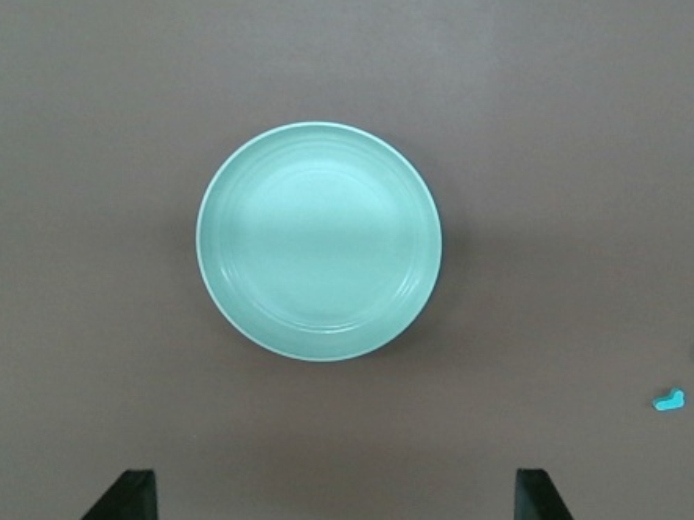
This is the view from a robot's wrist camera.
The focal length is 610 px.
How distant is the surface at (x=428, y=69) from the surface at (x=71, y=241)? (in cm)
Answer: ~33.5cm
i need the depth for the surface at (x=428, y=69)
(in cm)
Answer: ~48.1cm
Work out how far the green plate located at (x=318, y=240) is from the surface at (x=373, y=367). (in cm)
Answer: ~12.5cm
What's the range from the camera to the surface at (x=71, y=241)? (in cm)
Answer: ~53.1cm
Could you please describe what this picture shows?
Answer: A round, pale green plate sits on a plain grey-brown surface, with a small bright blue object off to the right and two dark gripper tips at the bottom edge.
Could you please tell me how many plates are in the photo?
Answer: There is one plate.
